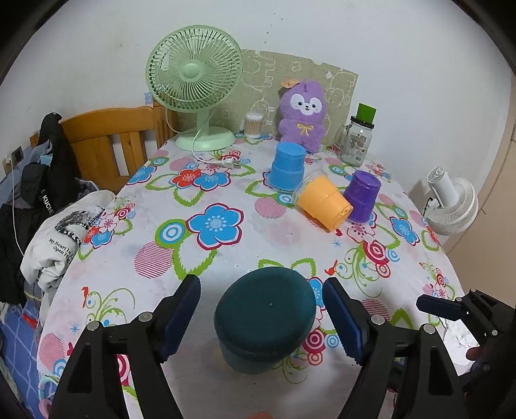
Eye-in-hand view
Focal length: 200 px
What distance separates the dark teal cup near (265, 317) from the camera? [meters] Approx. 0.095 meters
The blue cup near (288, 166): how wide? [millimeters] Approx. 60 millimeters
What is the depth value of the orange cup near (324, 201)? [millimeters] Approx. 282 millimeters
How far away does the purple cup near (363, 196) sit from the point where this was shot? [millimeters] Approx. 296 millimeters
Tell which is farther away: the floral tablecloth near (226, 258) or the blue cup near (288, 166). The blue cup
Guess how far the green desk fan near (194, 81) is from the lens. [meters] Approx. 0.314 meters
